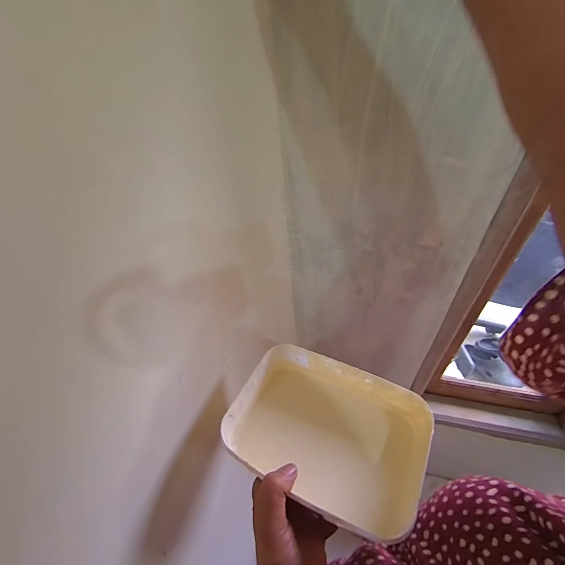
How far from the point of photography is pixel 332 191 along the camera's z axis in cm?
42.1

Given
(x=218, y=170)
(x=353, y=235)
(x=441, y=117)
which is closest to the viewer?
(x=218, y=170)

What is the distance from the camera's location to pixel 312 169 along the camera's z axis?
40.8 centimetres

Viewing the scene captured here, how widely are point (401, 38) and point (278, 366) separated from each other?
380 millimetres

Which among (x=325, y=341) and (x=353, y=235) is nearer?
(x=353, y=235)

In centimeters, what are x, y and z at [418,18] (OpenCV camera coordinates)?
(12.7, -24.7, 28.2)

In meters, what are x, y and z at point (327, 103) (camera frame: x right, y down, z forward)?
(0.052, -0.205, 0.346)

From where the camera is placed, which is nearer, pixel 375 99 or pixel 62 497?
pixel 62 497

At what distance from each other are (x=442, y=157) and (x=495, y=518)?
1.170ft

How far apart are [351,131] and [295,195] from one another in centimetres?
11.4

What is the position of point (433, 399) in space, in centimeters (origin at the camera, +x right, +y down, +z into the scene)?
(42.4, 32.8, 84.7)

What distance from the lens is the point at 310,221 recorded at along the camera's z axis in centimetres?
46.1

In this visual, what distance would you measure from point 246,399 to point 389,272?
0.990 feet

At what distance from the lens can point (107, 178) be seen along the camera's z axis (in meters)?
0.21

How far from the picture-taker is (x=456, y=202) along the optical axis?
0.39 metres

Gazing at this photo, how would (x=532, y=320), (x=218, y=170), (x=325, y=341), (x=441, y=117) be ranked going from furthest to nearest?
(x=325, y=341) > (x=441, y=117) > (x=218, y=170) > (x=532, y=320)

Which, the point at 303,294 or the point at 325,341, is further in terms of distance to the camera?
the point at 325,341

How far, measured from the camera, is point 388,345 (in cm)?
64.7

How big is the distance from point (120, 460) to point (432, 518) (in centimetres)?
28.2

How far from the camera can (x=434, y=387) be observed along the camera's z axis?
84.6 centimetres

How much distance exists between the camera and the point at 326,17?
11.64 inches

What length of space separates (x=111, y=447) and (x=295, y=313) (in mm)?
419

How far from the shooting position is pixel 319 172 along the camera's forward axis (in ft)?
1.34
